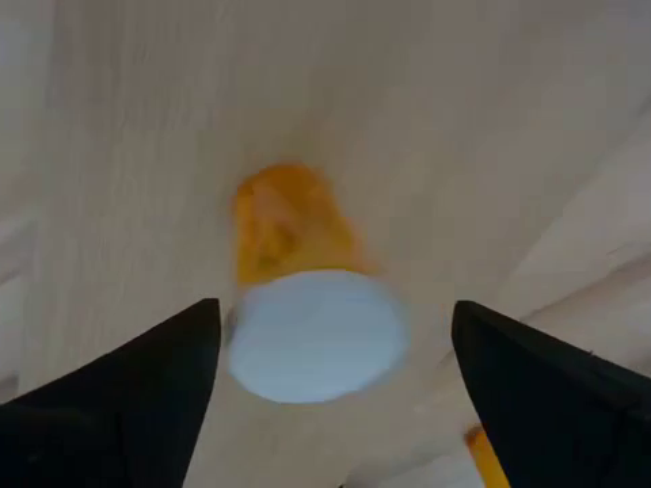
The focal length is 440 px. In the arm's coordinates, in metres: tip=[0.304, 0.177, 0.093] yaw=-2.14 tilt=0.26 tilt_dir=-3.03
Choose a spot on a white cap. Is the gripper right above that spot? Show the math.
White cap: pixel (319, 343)
Spot straight below the gripper: (345, 324)
Gap right in the picture ≈ -0.007 m
Gap up in the picture ≈ -0.002 m
Picture right, in the arm's axes = (cos(yaw), sin(yaw)) = (cos(-2.14), sin(-2.14)) = (-0.539, -0.842)
Picture up, in the arm's axes = (-sin(yaw), cos(yaw)) = (0.842, -0.539)
Move = gap right × picture right + gap up × picture up = -0.007 × (-0.539, -0.842) + (-0.002) × (0.842, -0.539) = (0.002, 0.007) m
Goal = tip + move = (0.304, 0.177) + (0.002, 0.007) = (0.306, 0.184) m
Length of the move = √(0.002² + 0.007²) = 0.007 m
Lined up (within 0.02 m)? 0.007 < 0.02, so yes
